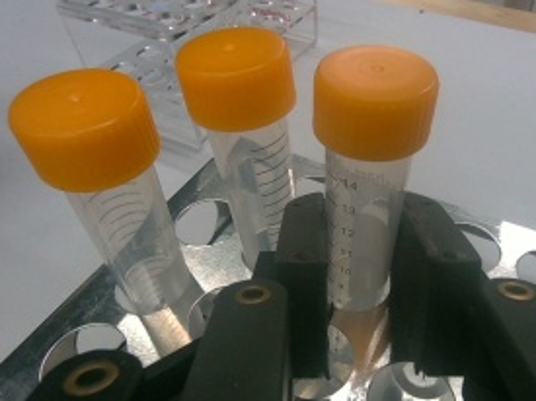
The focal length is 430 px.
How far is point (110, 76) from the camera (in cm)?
7.2
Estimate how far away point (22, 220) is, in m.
0.223
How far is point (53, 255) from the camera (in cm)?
20.8
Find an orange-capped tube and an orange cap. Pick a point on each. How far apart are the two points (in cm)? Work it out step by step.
Orange-capped tube: at (232, 67), depth: about 7.2 cm
Orange cap: at (80, 121), depth: about 6.4 cm
Gap across the image: about 2.4 cm
Depth gap = 7.2 - 6.4 = 0.8 cm
Total distance = sqrt(gap across the image^2 + depth gap^2) = sqrt(2.4^2 + 0.8^2) = 2.5 cm
